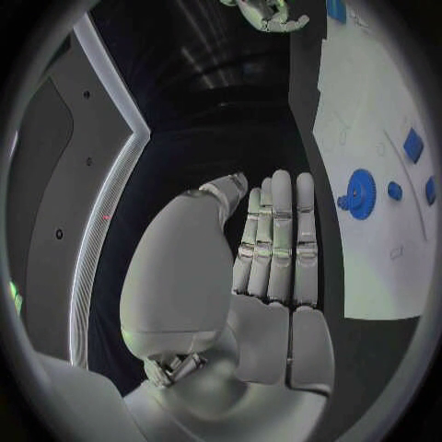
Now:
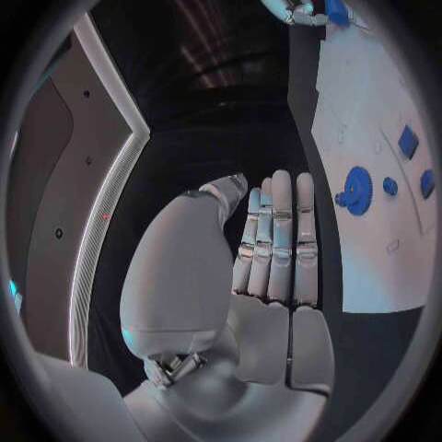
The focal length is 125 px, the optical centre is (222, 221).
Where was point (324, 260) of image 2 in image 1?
[325, 261]
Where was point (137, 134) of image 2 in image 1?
[138, 135]
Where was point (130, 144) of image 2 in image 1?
[130, 144]
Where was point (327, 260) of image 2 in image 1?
[328, 261]
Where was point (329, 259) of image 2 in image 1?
[330, 260]
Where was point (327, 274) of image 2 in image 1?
[328, 276]
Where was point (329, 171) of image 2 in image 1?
[330, 172]
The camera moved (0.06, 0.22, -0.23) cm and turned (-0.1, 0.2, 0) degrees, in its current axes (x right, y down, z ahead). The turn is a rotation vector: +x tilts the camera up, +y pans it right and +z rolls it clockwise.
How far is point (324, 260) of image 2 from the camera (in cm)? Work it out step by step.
In image 1: (325, 261)
Lens distortion: too large to triangulate
Depth by eye ≈ 25.9 cm
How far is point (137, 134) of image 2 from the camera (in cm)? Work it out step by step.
In image 1: (138, 135)
Lens distortion: too large to triangulate
Depth by eye ≈ 122.6 cm
